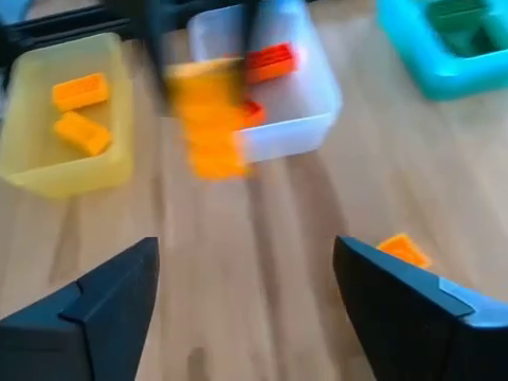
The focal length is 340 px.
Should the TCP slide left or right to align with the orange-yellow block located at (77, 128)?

left

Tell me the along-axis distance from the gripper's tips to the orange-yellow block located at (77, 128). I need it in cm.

31.2

